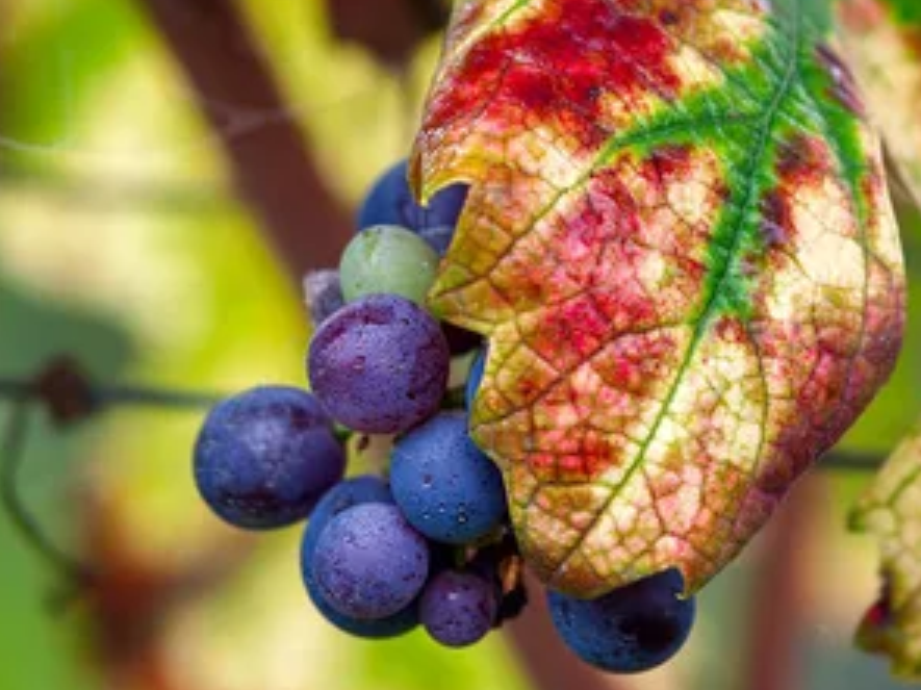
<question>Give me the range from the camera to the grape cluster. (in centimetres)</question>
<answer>Looking through the camera, the grape cluster is about 26.5 centimetres away.</answer>
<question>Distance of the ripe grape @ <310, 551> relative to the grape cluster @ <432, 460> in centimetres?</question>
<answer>The real-world distance between the grape cluster @ <432, 460> and the ripe grape @ <310, 551> is approximately 1.8 centimetres.</answer>
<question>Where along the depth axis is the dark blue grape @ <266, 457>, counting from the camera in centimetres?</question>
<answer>The dark blue grape @ <266, 457> lies at roughly 28.4 centimetres from the camera.</answer>
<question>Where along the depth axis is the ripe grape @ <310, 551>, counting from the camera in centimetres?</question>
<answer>In camera coordinates, the ripe grape @ <310, 551> has a depth of 27.6 centimetres.</answer>
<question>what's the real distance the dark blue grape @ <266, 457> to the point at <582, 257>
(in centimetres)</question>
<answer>The vector from the dark blue grape @ <266, 457> to the point at <582, 257> has a length of 4.4 centimetres.</answer>
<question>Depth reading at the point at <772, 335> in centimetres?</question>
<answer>The point at <772, 335> sits 25.8 centimetres from the camera.</answer>
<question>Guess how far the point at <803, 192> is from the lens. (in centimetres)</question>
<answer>The camera sees the point at <803, 192> at a depth of 26.4 centimetres.</answer>
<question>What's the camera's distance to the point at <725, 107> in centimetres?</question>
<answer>From the lens, the point at <725, 107> is about 26.6 centimetres away.</answer>
